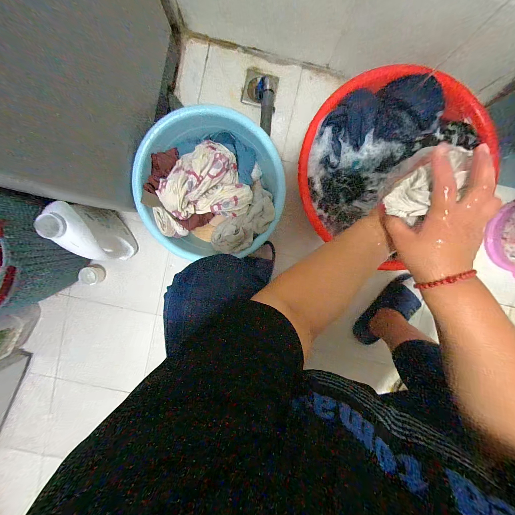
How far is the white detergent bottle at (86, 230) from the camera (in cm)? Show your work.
Edges: (33, 223), (137, 242)
True size ≈ 29.3 cm
Size in pixels = √((137 − 33)² + (242 − 223)²) = 106 px
Focal length ≈ 220 px
Distance = focal length × true size ÷ size in pixels = 220 × 29.3 ÷ 106 = 60.8 cm
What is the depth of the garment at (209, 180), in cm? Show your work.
Edges: (155, 191), (252, 191)
True size ≈ 23.5 cm
Size in pixels = 252 − 155 = 97 px
Distance = focal length × true size ÷ size in pixels = 220 × 23.5 ÷ 97 = 53.3 cm
